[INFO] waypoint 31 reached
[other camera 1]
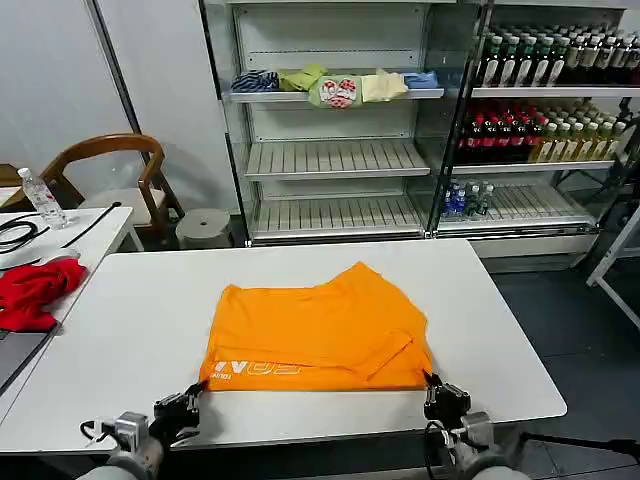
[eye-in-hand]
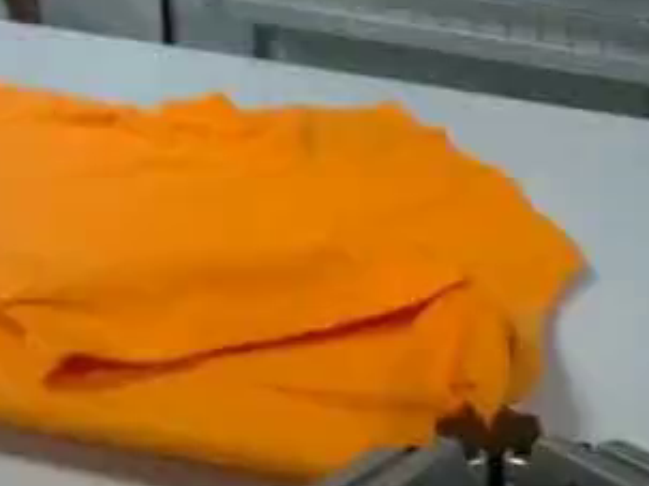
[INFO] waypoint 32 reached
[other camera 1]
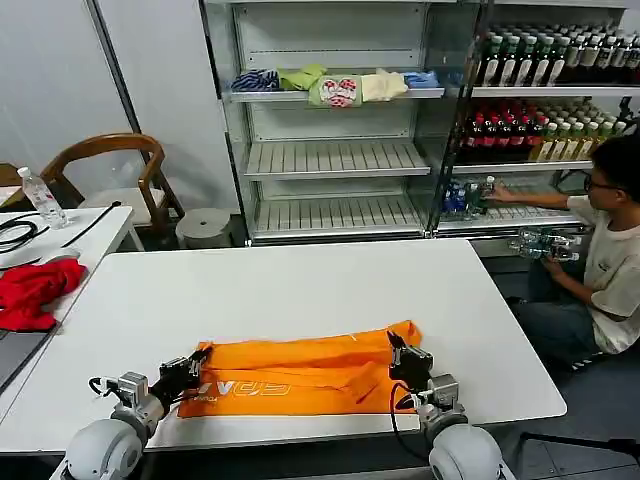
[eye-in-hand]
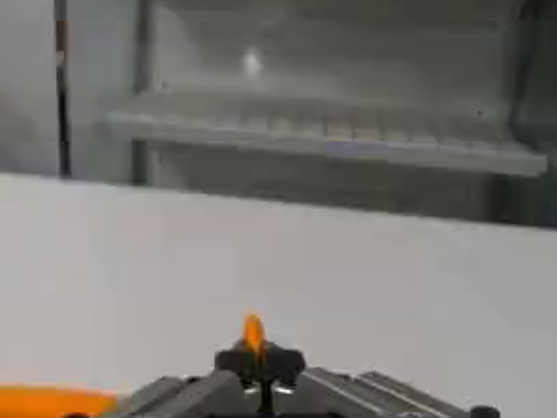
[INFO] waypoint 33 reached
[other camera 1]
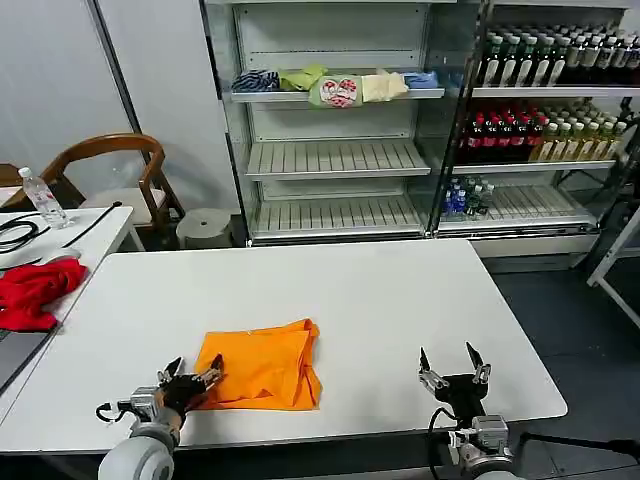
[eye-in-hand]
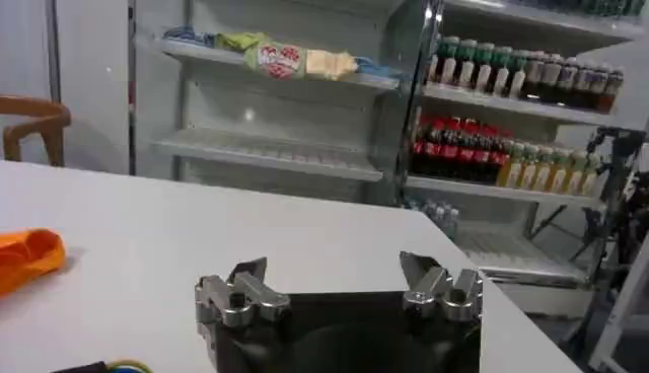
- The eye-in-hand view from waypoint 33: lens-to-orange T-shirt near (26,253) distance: 332mm.
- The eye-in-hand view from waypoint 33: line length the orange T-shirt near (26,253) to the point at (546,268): 1828mm.
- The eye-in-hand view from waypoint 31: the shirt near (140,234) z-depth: 382mm.
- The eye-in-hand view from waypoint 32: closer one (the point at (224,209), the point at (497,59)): The point at (224,209).
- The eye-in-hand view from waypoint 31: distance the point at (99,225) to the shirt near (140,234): 22mm.
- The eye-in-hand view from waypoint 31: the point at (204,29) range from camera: 1385mm.
